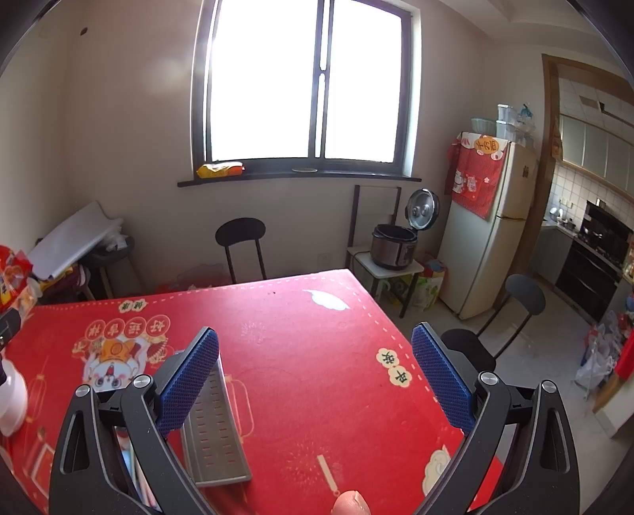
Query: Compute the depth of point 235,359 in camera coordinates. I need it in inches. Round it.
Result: 19 inches
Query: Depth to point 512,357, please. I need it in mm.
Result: 1289 millimetres
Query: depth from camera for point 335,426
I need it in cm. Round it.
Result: 36 centimetres
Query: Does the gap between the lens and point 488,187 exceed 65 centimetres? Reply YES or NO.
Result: YES
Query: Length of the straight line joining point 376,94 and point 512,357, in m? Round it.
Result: 2.16 metres
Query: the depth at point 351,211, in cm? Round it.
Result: 156 centimetres
